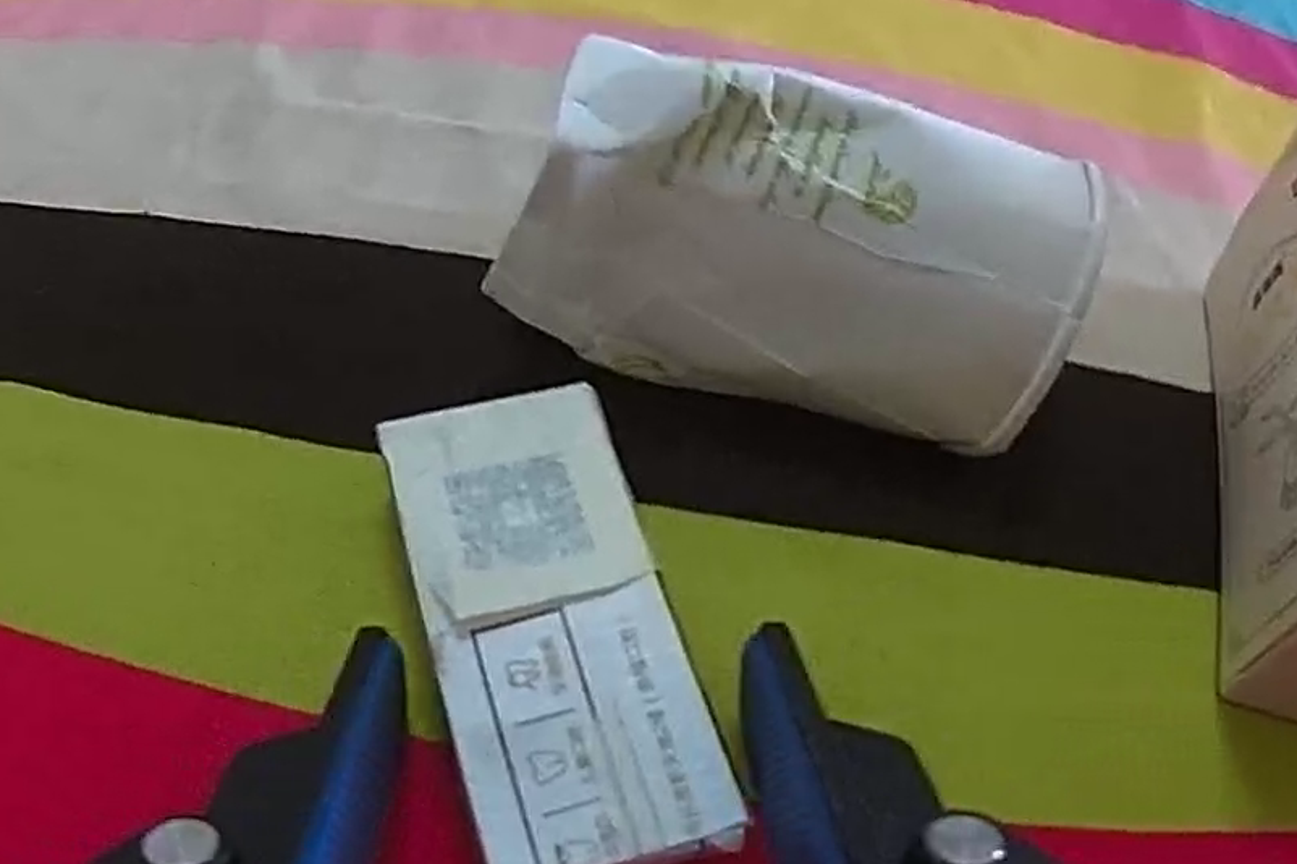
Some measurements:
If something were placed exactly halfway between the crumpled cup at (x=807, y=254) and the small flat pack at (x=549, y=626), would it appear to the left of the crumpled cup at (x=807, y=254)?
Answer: Yes.
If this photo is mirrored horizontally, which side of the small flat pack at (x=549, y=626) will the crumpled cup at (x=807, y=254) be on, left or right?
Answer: Left.
